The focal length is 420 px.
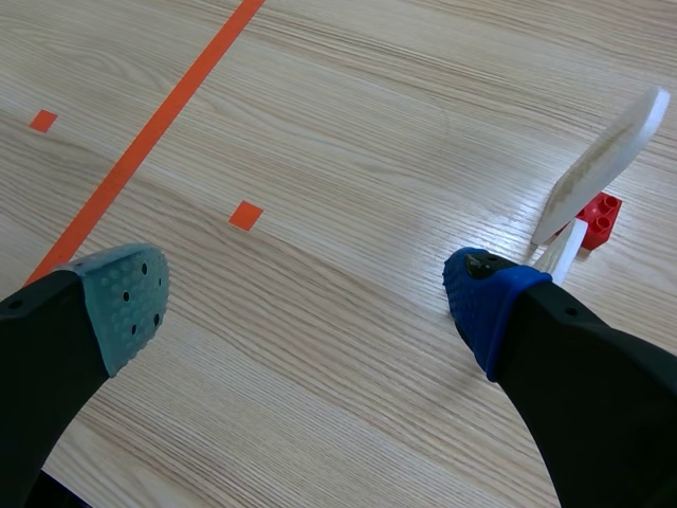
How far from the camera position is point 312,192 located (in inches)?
12.55

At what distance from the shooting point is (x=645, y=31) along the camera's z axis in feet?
1.121

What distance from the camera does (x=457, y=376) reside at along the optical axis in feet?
0.866

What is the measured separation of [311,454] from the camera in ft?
0.838

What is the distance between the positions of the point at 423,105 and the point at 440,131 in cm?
2.9

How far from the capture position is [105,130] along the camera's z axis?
1.169ft

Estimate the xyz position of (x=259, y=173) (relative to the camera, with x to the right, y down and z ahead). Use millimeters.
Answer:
(-68, -63, 329)

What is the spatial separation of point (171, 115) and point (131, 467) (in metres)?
0.273

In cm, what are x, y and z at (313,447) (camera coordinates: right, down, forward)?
(-2.0, 12.2, 25.7)

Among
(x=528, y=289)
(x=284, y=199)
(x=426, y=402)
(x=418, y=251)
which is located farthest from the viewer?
(x=284, y=199)

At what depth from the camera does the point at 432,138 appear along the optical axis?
32.6 centimetres

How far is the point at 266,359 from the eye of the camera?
0.278 m

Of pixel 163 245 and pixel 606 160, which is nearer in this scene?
pixel 606 160

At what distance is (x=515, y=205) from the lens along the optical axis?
30.0 cm

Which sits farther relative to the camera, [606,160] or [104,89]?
[104,89]

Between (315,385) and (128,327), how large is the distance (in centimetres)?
18.4

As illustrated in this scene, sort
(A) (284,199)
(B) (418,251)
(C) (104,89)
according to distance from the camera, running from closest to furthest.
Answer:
1. (B) (418,251)
2. (A) (284,199)
3. (C) (104,89)

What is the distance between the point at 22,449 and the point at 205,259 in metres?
0.240

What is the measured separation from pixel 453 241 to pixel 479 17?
0.711 feet

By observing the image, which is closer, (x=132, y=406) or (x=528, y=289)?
(x=528, y=289)

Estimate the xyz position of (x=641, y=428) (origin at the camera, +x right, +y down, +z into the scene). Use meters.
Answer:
(0.045, 0.027, 0.062)

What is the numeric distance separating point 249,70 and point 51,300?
33.6 cm

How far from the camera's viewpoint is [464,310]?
0.112 m
